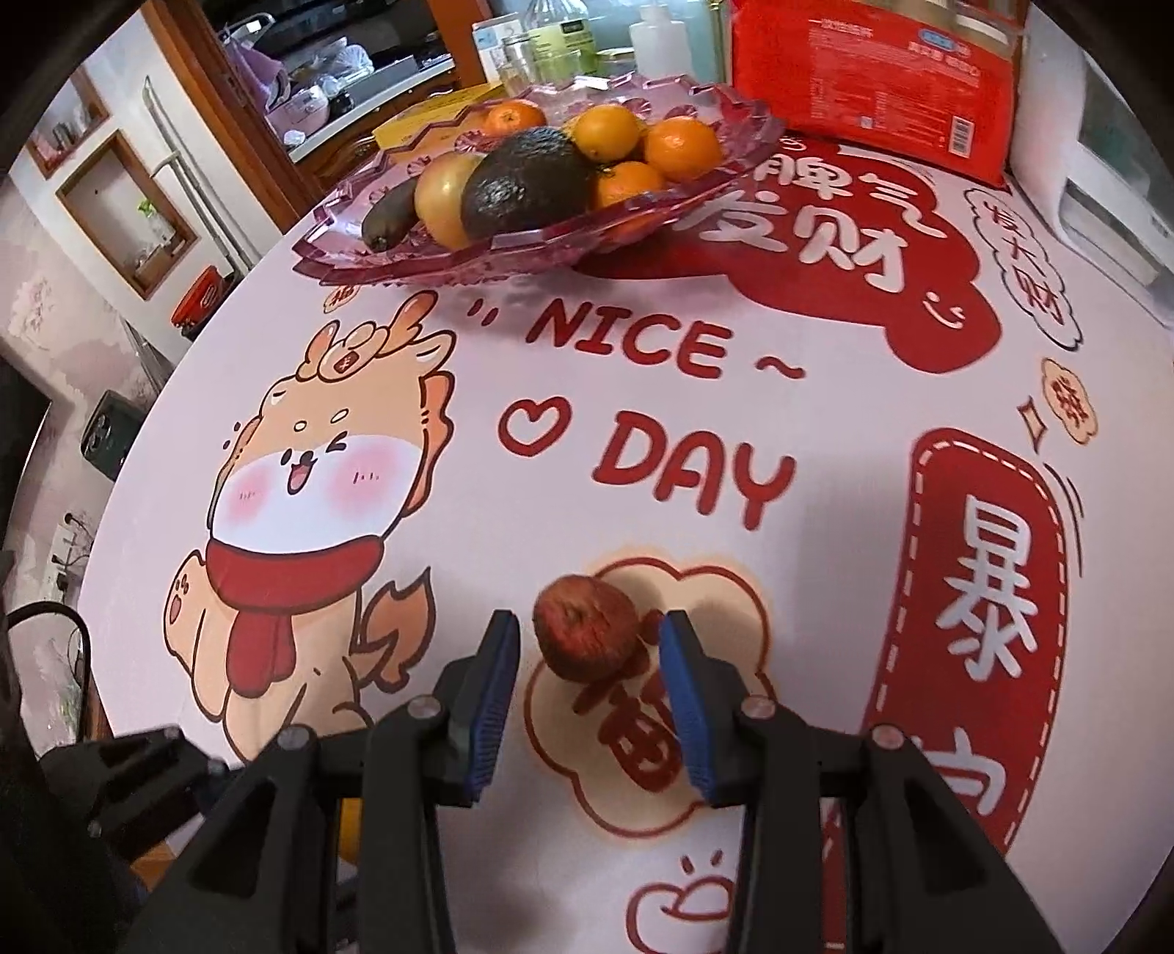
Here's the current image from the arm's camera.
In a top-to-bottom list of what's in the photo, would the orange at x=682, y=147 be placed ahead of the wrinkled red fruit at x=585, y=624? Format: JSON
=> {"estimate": "yes"}
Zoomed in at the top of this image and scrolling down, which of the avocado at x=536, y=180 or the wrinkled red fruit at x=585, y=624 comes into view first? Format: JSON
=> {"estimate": "the avocado"}
